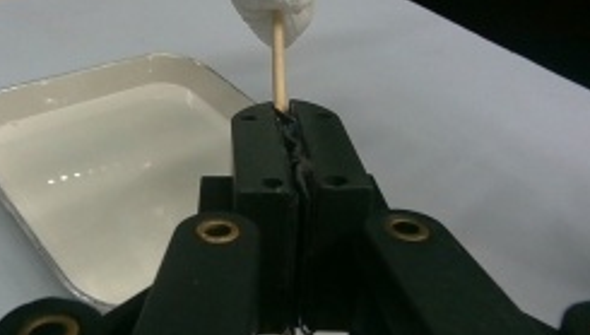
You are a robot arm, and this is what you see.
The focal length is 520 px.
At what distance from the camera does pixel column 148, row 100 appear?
The camera is 30.7 centimetres from pixel column 148, row 100.
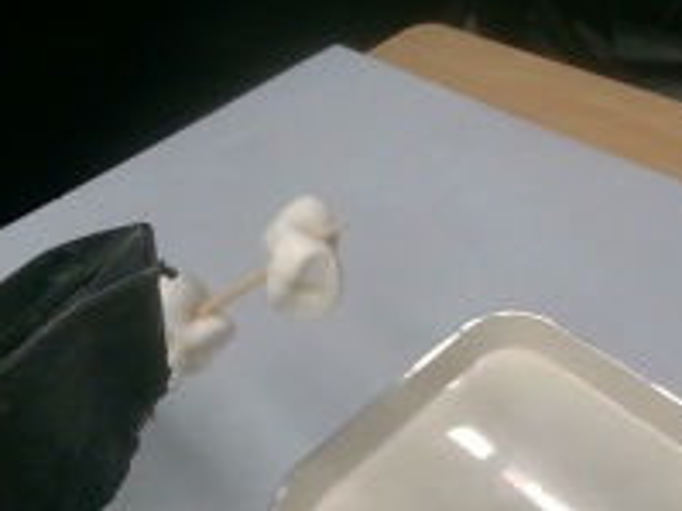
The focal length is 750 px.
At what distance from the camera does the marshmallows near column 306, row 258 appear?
The camera is 17.6 centimetres from the marshmallows near column 306, row 258.
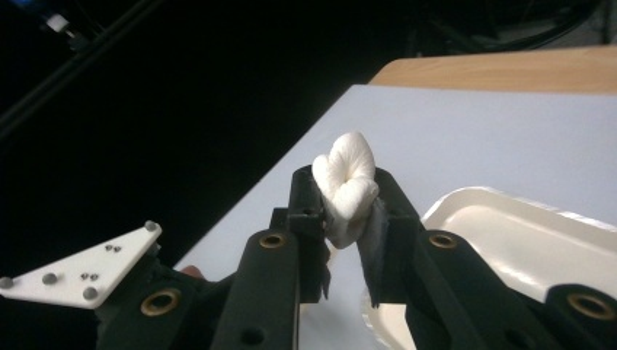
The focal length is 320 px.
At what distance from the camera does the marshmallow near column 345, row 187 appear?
The camera is 9.0 centimetres from the marshmallow near column 345, row 187.
